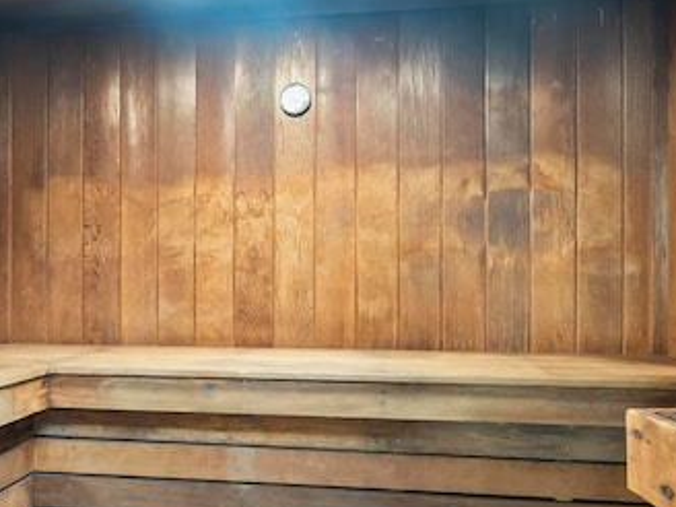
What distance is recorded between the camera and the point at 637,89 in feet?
6.96

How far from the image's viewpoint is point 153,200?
86.7 inches

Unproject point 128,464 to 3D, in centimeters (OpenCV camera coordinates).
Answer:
(-68, 68, 176)

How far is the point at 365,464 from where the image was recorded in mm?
1716

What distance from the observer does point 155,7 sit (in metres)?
2.10

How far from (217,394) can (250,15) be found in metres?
1.42

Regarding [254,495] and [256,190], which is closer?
[254,495]

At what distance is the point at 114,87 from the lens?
7.35 feet

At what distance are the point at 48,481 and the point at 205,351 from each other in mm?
662

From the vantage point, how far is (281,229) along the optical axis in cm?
217

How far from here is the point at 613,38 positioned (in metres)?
2.14

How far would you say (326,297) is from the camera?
2145 millimetres

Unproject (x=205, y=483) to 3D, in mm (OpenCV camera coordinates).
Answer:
(-425, 726, 1747)

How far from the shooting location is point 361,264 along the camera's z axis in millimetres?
2144

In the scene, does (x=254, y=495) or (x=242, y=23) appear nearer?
(x=254, y=495)

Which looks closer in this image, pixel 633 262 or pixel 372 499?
pixel 372 499

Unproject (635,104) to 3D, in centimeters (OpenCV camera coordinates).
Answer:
(101, -51, 212)

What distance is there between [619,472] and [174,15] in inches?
84.3

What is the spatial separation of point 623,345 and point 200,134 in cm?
171

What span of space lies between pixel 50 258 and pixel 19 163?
403 millimetres

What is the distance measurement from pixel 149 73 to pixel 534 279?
1645 millimetres
